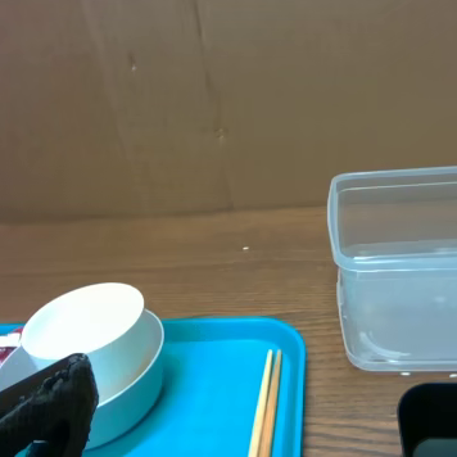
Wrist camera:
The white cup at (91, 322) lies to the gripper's left.
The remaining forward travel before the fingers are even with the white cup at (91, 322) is 160mm.
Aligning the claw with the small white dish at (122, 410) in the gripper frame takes 116mm left and 162mm down.
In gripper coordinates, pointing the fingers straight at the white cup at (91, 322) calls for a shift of 139mm left and 110mm down.
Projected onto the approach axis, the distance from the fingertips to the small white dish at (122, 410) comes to 132mm.
